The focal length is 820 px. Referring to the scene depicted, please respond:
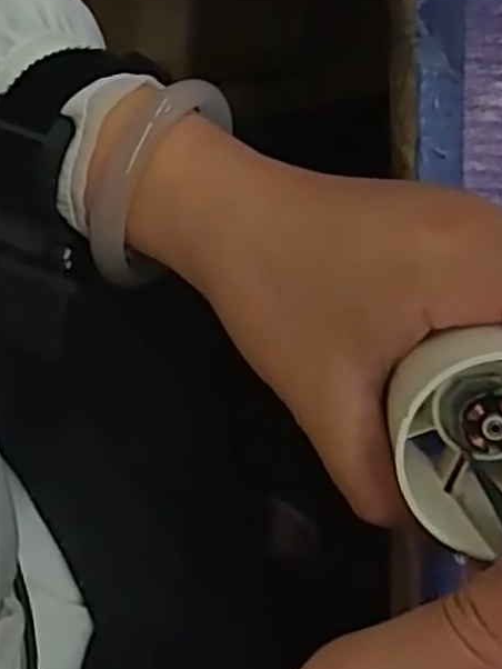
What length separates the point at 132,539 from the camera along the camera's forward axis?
31.5 centimetres

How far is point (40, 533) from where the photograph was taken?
30.7 centimetres

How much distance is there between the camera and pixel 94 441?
0.31m

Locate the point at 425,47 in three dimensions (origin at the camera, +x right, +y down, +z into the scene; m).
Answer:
(0.067, -0.110, 0.303)

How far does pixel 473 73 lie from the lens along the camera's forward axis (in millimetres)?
302

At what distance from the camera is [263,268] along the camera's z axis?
0.22 meters

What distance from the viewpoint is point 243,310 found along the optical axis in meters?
0.22

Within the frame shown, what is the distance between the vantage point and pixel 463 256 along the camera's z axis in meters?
0.20

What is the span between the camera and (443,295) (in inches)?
7.89

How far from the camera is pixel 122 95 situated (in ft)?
0.80
